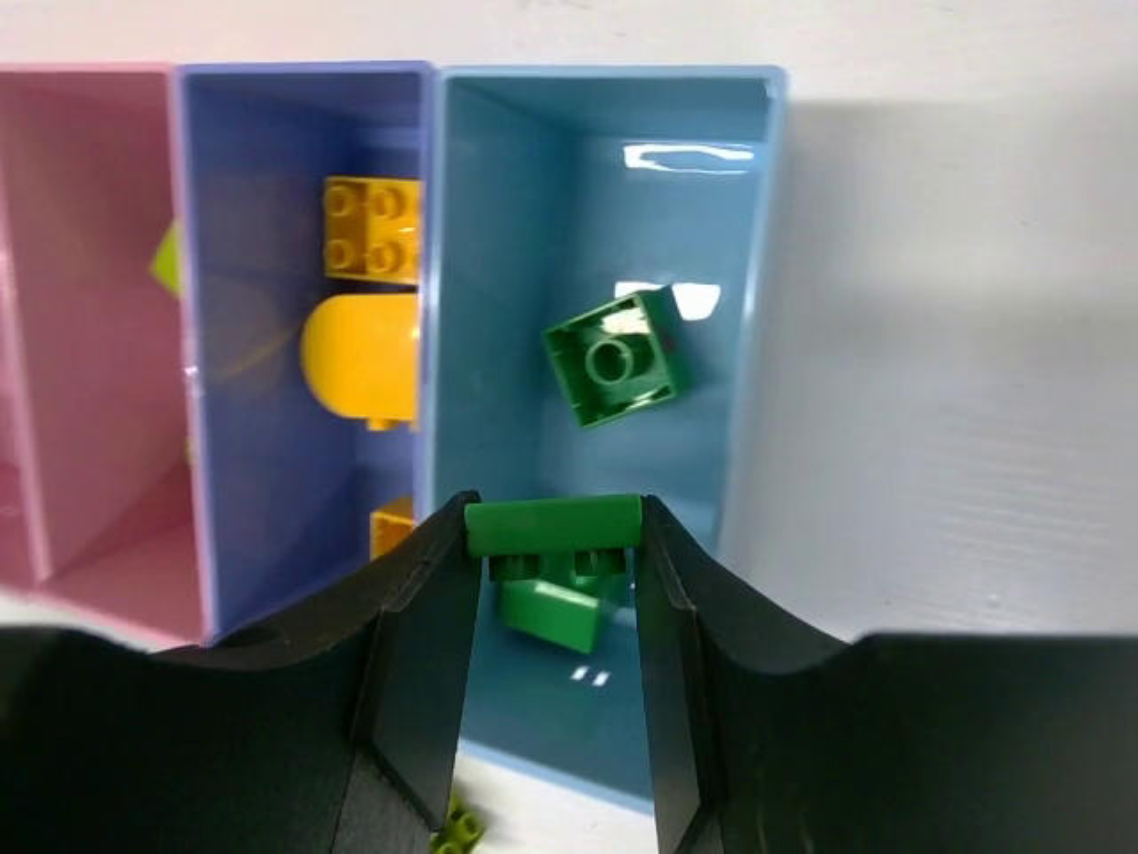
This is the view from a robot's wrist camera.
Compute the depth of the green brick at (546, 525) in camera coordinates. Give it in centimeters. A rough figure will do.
~12 cm
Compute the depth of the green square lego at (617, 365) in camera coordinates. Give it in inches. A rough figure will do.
~8 in
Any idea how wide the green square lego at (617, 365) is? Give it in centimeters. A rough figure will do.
~4 cm
